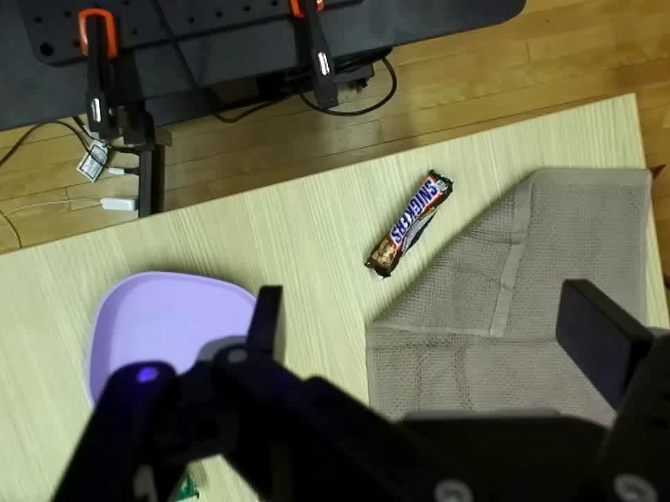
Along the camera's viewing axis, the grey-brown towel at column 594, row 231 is 59 centimeters out.
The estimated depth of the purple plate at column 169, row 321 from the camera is 55 centimeters.
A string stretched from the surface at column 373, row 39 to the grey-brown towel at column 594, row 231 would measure 33 centimeters.
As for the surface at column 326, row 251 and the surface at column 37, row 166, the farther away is the surface at column 37, row 166.
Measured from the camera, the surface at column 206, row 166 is 124 centimeters away.
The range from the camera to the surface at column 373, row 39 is 51 centimeters.
